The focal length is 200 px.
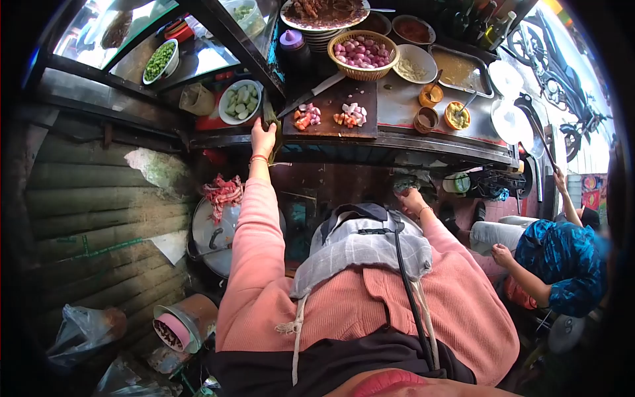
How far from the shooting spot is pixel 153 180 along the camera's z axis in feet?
1.840

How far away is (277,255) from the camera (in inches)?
14.28

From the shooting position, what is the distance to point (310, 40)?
45.6cm

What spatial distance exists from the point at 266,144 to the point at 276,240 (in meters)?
0.242

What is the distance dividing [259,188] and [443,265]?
36.9 centimetres

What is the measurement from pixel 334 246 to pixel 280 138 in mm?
385

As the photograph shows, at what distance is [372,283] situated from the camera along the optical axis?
204 mm

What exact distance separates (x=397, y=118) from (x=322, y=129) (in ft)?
0.744

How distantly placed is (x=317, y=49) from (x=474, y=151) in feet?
1.854

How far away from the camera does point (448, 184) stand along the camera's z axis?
1157mm

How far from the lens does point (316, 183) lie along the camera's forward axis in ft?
4.592

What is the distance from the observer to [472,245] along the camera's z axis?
851 mm

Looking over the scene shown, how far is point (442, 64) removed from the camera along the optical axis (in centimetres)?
46.7

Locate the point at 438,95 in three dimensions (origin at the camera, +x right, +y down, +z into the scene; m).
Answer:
(0.372, -0.303, 0.465)

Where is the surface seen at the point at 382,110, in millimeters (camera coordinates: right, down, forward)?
(205, -255, 538)

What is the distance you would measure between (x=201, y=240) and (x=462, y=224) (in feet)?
5.413

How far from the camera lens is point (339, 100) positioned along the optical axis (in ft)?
1.700

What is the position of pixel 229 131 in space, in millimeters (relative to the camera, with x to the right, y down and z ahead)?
(-304, -235, 661)
